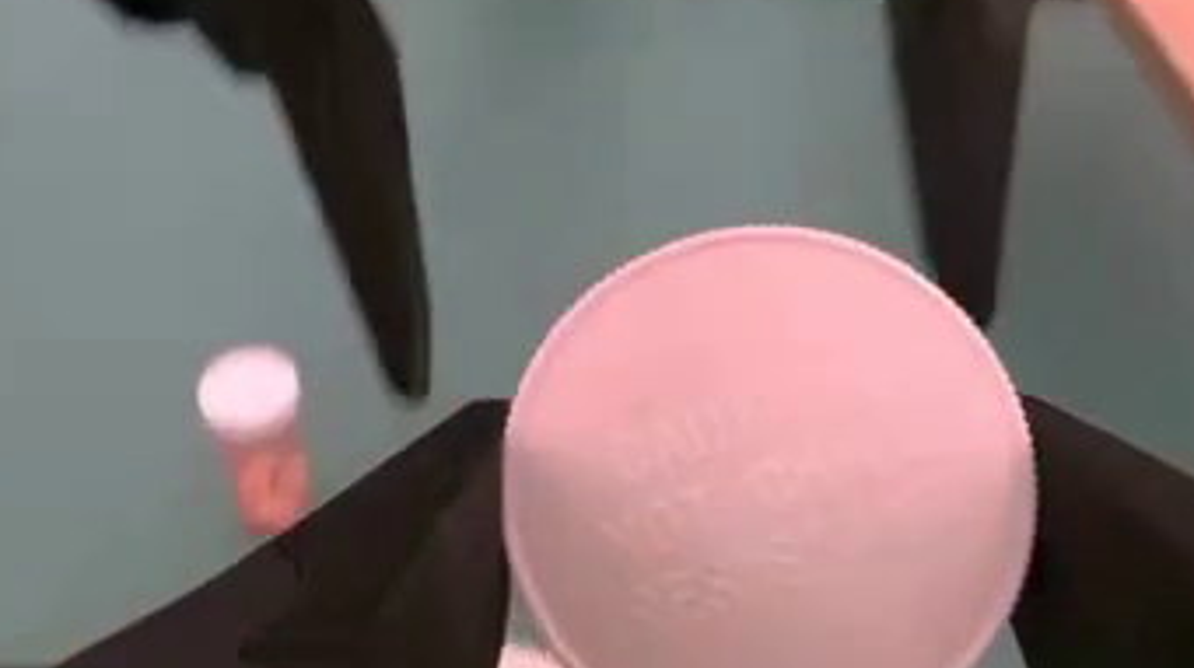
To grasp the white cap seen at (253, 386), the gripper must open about 1in.
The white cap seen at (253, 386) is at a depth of 12in.
